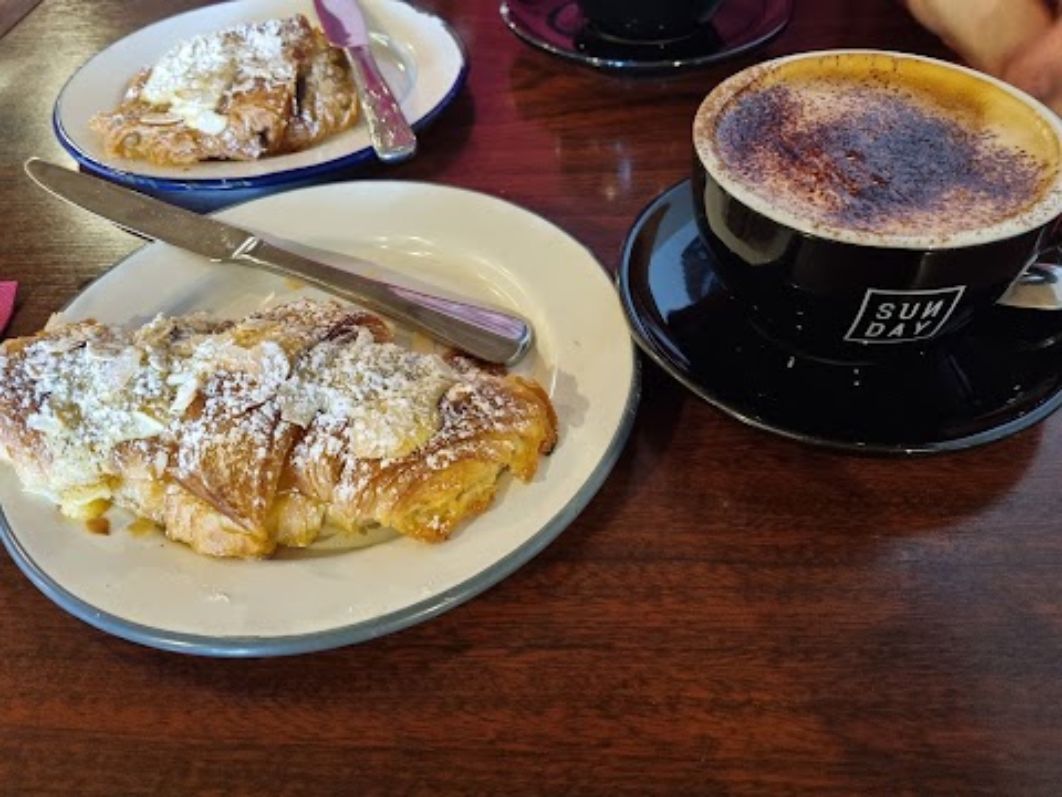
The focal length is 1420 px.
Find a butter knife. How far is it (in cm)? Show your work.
Location: (282, 260)
Endpoints: (25, 167), (529, 344)
Size in pixels = √((529 − 25)² + (344 − 167)²) = 534 px
True size ≈ 20.8 cm
Distance = focal length × true size ÷ size in pixels = 1420 × 20.8 ÷ 534 = 55.3 cm
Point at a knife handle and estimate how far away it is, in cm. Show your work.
Location: (405, 304)
Endpoints: (240, 249), (529, 346)
Size in pixels = √((529 − 240)² + (346 − 249)²) = 305 px
True size ≈ 11.3 cm
Distance = focal length × true size ÷ size in pixels = 1420 × 11.3 ÷ 305 = 52.6 cm
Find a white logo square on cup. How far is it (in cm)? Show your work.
Location: (903, 315)
Endpoints: (848, 330), (961, 295)
Size in pixels = √((961 − 848)² + (330 − 295)²) = 118 px
True size ≈ 3.8 cm
Distance = focal length × true size ÷ size in pixels = 1420 × 3.8 ÷ 118 = 45.7 cm
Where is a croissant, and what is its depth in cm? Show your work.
Location: (233, 98)
Endpoints: (91, 127), (348, 71)
Size in pixels = √((348 − 91)² + (127 − 71)²) = 263 px
True size ≈ 11.7 cm
Distance = focal length × true size ÷ size in pixels = 1420 × 11.7 ÷ 263 = 63.2 cm
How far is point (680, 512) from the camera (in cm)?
47.6
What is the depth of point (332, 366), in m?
0.49
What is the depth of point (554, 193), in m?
0.61
